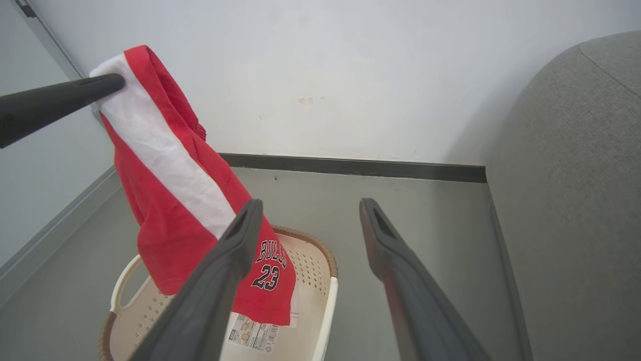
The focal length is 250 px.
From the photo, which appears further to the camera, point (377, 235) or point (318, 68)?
point (318, 68)

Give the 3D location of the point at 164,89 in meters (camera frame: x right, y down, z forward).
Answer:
(-0.132, -0.094, 0.206)

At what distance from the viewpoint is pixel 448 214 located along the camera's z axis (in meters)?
0.513

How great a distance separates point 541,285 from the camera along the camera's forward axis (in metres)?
0.250

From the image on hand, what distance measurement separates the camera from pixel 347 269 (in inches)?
18.77

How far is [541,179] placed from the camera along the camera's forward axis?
0.274 meters

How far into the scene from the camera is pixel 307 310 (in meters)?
0.432

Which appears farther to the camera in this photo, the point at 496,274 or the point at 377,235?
the point at 496,274

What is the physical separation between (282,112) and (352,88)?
0.174 m

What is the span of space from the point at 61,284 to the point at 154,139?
26.84 inches

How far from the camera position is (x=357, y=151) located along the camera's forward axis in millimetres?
587

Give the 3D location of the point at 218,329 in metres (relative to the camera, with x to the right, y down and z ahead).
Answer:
(-0.028, 0.035, 0.067)

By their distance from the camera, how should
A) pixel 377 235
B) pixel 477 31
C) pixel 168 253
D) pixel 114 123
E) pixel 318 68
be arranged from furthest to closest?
pixel 318 68
pixel 477 31
pixel 168 253
pixel 114 123
pixel 377 235

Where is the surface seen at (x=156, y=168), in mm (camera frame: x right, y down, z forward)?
(-137, -27, 203)

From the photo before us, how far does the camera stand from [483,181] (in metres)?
0.534

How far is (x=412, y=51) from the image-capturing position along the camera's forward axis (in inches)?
15.88

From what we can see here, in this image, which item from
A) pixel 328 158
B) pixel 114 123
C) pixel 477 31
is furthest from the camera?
pixel 328 158

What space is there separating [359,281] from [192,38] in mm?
592

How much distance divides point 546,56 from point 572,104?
0.169 m

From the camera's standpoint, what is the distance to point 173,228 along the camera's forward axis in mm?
225

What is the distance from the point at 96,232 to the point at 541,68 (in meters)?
1.057

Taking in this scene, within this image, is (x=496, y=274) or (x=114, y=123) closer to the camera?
(x=114, y=123)

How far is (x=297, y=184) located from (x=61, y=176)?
2.065 ft
